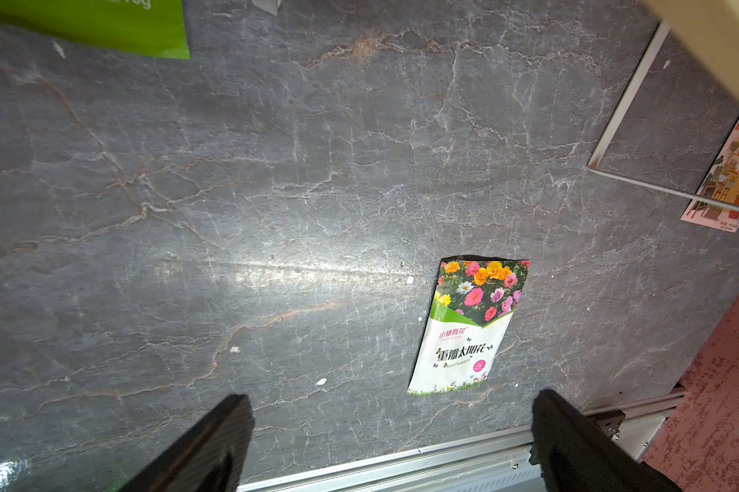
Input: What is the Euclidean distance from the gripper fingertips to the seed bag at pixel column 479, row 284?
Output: 19.6 centimetres
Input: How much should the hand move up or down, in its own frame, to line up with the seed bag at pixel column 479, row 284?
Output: down by 7.0 centimetres
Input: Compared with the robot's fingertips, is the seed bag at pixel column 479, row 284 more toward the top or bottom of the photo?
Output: top
